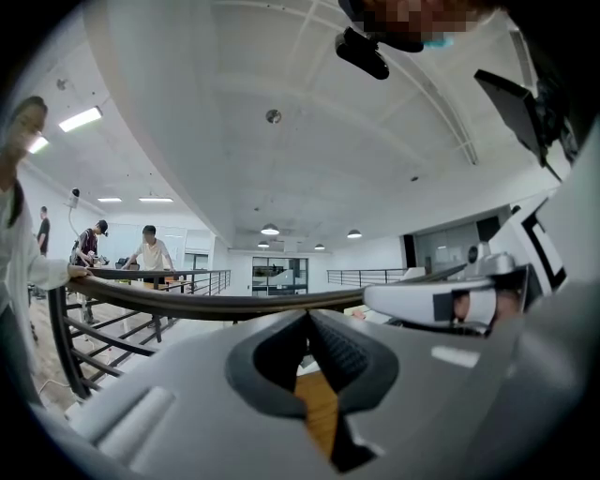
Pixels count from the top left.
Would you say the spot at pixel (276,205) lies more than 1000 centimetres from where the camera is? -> no
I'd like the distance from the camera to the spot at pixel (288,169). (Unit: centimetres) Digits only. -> 326.9
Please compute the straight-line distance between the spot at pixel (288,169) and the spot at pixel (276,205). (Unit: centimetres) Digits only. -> 196.7
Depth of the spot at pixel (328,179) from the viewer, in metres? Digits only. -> 3.699
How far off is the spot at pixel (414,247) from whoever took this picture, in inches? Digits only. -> 204.4
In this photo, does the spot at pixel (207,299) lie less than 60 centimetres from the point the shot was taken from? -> yes
